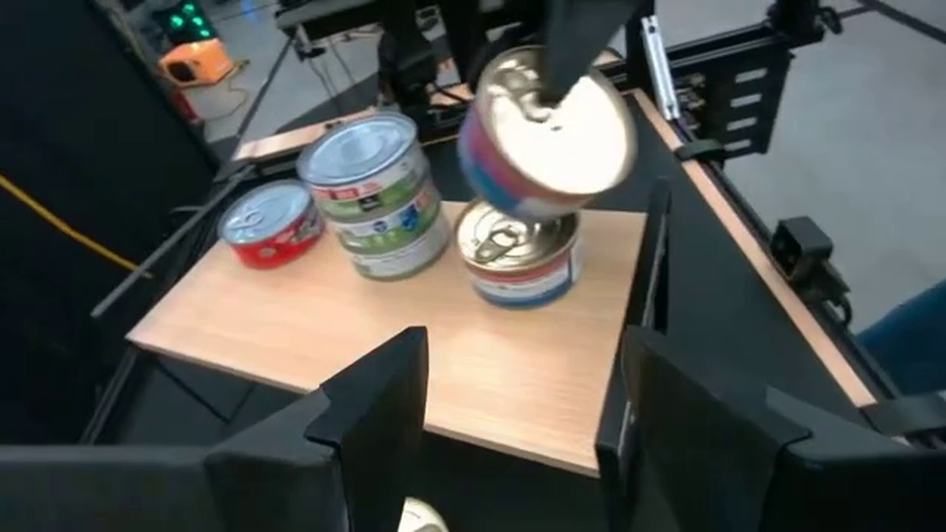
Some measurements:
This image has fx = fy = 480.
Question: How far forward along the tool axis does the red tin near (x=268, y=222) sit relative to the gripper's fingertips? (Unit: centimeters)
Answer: Roughly 30.6 cm

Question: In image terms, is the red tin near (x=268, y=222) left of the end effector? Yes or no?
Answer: Yes

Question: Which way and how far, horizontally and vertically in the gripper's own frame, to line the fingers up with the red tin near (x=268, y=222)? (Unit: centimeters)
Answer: Left 19.2 cm and down 4.6 cm

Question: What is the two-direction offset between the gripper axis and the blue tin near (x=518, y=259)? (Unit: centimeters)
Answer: Right 1.5 cm and down 4.0 cm

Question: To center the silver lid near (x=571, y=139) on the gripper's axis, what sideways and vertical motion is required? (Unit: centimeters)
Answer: Right 3.8 cm and up 3.5 cm

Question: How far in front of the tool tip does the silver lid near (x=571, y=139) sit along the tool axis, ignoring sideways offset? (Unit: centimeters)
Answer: Roughly 15.9 cm

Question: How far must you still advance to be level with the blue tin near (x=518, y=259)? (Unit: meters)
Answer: Roughly 0.189 m

